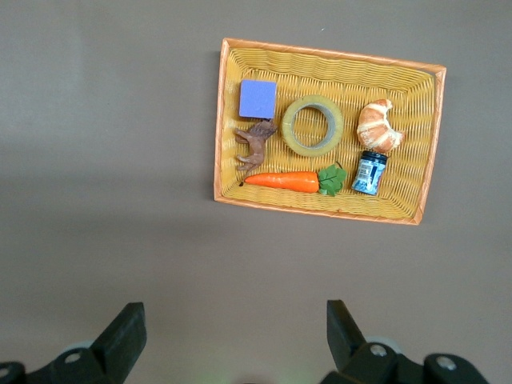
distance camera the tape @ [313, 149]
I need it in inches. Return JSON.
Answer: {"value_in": 22.9}
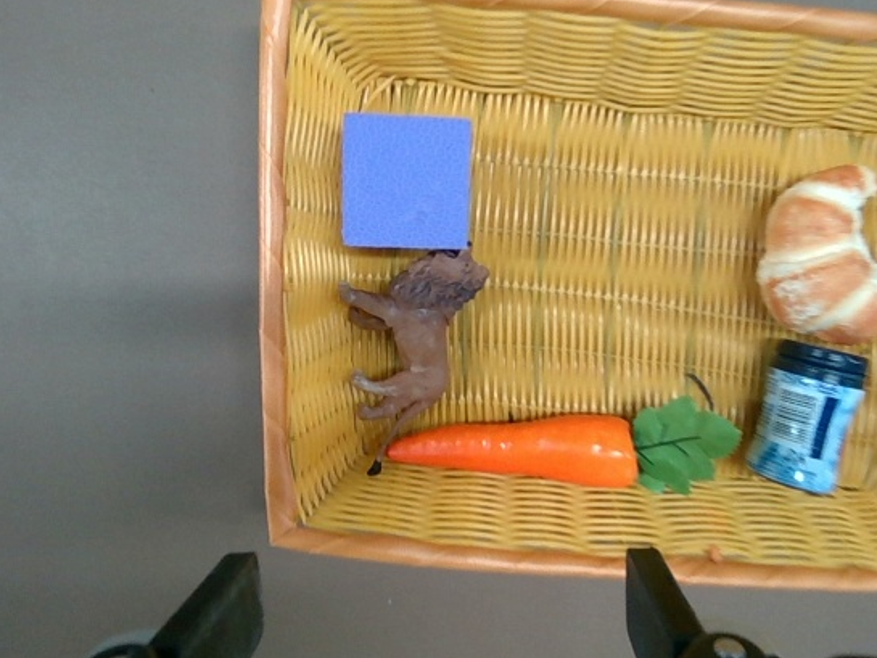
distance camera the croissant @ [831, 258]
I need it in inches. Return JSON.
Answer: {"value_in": 12.7}
